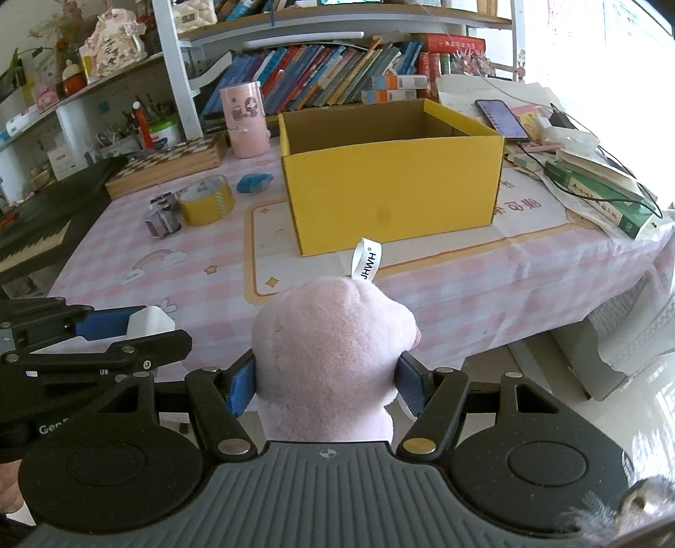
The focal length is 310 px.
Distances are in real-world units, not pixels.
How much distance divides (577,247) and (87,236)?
821mm

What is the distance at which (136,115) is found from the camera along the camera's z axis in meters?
0.627

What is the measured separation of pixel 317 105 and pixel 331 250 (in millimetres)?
628

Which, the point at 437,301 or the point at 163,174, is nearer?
the point at 437,301

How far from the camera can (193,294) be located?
32.5 centimetres

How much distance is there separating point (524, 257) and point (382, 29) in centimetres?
83.4

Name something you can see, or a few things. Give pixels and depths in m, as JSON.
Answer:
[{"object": "open yellow cardboard box", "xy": [392, 186], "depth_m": 0.301}, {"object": "pink plush toy", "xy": [333, 354], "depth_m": 0.111}, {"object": "phone", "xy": [502, 118], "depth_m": 0.540}, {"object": "pink checked table", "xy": [203, 270], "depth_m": 0.354}]

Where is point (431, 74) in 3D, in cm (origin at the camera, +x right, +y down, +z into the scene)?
(30.4, -59.4, 73.2)

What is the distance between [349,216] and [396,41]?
75.8cm

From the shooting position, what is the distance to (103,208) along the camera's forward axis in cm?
58.0

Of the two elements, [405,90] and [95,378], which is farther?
[405,90]

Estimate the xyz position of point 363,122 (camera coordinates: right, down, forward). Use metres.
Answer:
(0.058, -0.248, 0.448)

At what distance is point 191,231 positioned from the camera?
16.84 inches

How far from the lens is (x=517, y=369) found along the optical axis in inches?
38.03

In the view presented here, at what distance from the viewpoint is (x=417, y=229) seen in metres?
0.342

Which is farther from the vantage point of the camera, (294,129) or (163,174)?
(163,174)

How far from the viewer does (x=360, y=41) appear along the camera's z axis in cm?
69.2

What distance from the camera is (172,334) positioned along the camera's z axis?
0.521ft
